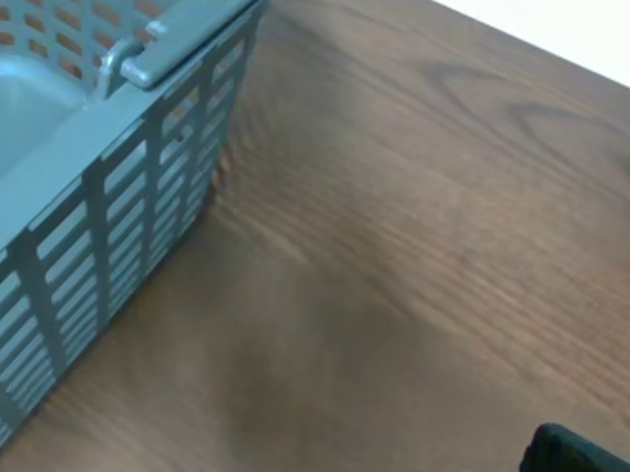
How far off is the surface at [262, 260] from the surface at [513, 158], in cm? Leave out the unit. 25.3
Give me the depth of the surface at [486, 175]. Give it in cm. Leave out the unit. 55.5
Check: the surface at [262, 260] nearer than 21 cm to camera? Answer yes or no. No.
